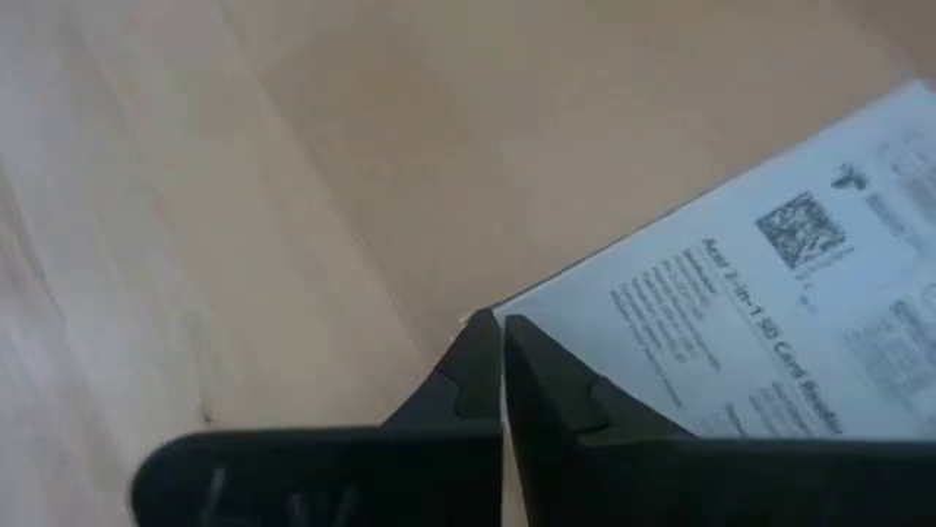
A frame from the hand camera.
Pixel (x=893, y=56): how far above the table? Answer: Pixel (x=893, y=56) is 0.000 meters above the table.
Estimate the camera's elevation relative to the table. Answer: The camera is 0.126 meters above the table.
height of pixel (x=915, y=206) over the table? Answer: Relative to the table, the height of pixel (x=915, y=206) is 0.015 meters.
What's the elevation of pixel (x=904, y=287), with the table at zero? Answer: Measured up from the table, pixel (x=904, y=287) is at 0.016 meters.
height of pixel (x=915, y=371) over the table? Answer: Measured up from the table, pixel (x=915, y=371) is at 0.016 meters.
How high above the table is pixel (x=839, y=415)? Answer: Relative to the table, the height of pixel (x=839, y=415) is 0.017 meters.
